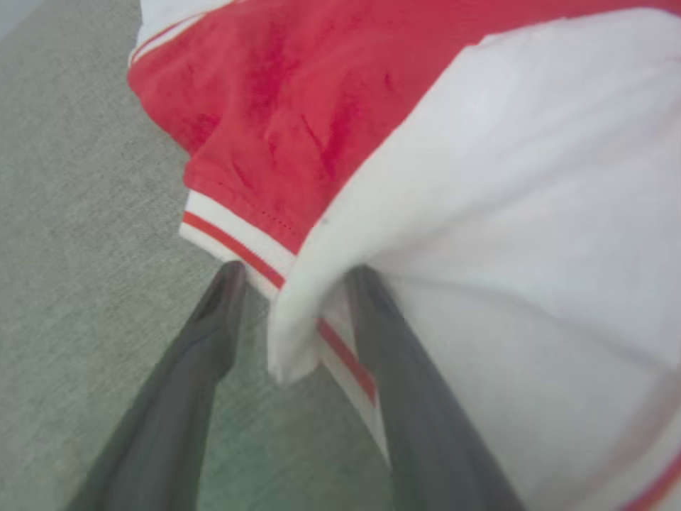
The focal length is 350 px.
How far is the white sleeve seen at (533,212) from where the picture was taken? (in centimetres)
10.4 centimetres, roughly.
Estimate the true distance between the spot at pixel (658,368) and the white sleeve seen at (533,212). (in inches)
They're about 2.0 inches apart.
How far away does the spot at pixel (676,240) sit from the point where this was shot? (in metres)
Its depth is about 0.095 metres.
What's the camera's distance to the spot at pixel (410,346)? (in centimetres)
Maybe 7.8 centimetres.
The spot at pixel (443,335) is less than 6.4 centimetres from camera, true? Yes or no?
no
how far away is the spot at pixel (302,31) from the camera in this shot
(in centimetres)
Estimated at 12.4 centimetres.
